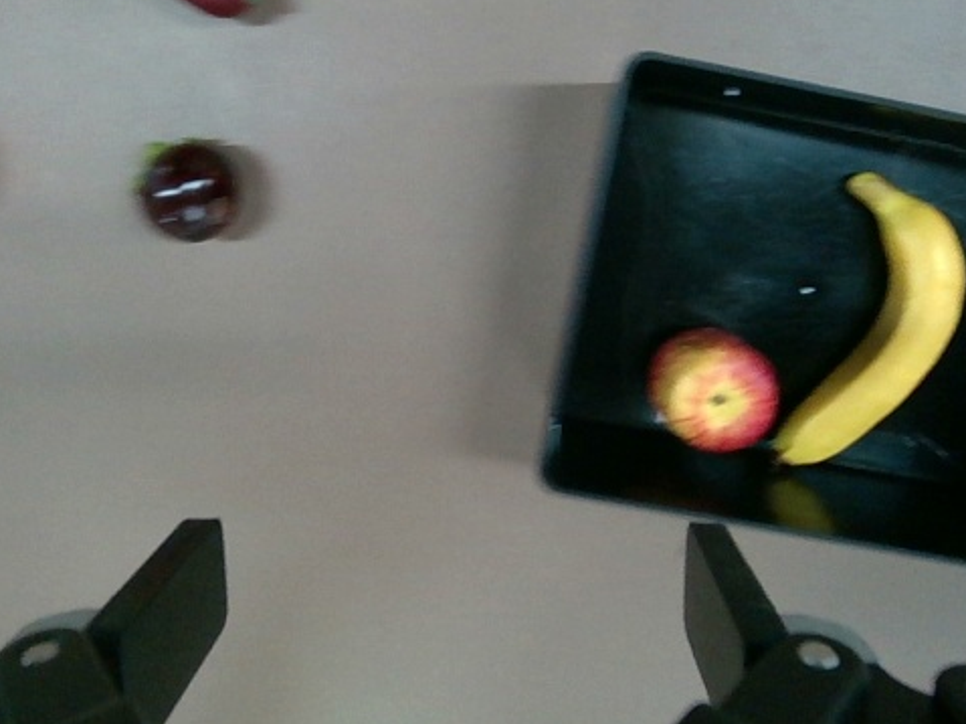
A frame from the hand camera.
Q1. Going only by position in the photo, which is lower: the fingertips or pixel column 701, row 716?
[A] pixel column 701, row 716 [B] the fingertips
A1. [A] pixel column 701, row 716

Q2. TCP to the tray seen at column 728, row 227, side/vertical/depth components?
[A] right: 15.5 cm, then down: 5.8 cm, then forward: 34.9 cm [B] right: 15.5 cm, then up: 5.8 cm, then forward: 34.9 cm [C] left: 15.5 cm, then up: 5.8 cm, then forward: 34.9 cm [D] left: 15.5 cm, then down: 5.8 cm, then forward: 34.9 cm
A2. [B] right: 15.5 cm, then up: 5.8 cm, then forward: 34.9 cm

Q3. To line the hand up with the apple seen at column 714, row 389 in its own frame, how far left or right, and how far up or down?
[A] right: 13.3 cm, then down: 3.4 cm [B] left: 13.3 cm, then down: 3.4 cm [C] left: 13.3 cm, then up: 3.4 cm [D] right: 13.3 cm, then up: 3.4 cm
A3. [A] right: 13.3 cm, then down: 3.4 cm

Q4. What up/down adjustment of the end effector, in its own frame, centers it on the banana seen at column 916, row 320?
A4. up: 0.3 cm

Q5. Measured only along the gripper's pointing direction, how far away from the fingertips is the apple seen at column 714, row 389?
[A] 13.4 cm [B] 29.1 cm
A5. [B] 29.1 cm

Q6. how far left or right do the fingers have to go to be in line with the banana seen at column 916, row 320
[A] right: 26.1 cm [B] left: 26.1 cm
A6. [A] right: 26.1 cm

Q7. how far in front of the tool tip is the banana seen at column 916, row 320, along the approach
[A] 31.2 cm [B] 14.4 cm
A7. [A] 31.2 cm

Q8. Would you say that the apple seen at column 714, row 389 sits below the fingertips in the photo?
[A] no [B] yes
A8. [A] no

